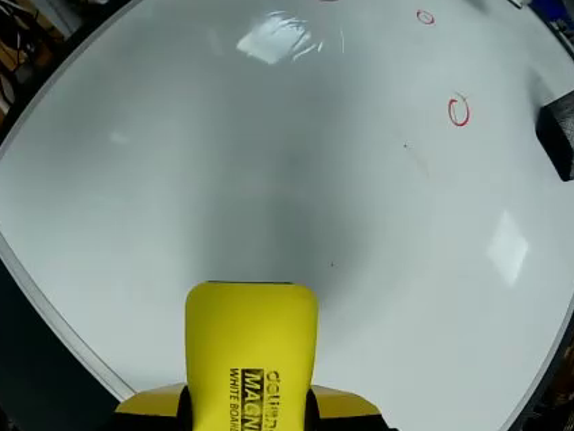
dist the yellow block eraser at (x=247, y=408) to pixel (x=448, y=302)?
0.170 metres
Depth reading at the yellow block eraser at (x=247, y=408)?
0.078 metres
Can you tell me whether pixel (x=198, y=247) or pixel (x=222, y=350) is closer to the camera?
Pixel (x=222, y=350)
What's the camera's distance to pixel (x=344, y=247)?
0.181 metres
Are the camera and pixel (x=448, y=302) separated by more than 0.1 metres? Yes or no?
Yes
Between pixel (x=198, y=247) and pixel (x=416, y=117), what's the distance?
0.190 metres
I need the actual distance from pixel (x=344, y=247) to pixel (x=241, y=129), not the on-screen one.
0.104 metres
